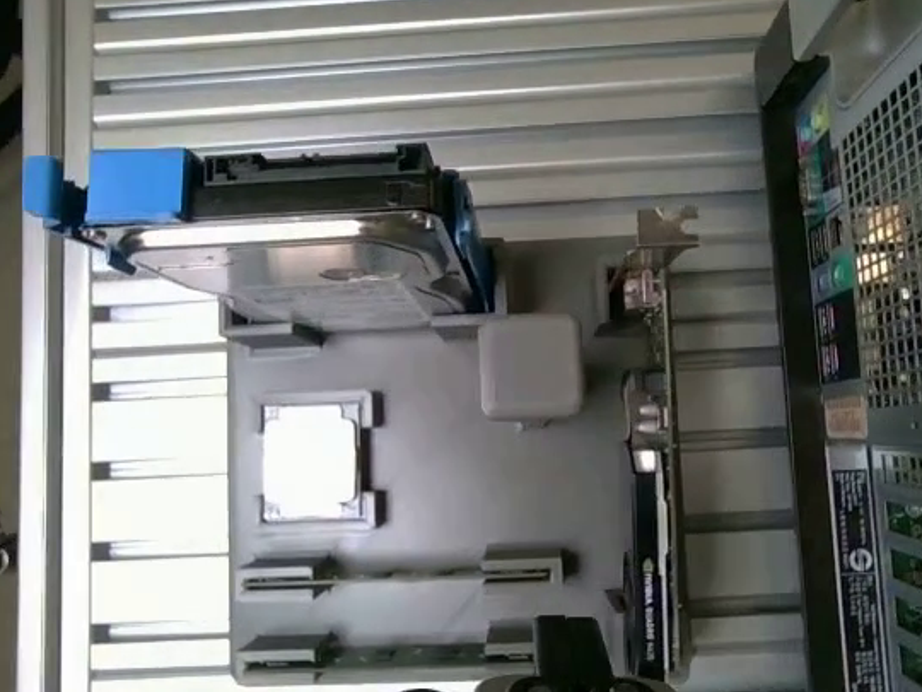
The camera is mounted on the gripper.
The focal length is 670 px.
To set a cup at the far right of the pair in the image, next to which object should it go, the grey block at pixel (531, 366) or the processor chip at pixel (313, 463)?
The grey block.
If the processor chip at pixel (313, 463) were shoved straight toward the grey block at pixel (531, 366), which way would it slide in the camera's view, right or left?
Right.
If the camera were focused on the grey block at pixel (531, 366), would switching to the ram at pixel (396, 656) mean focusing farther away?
Yes.
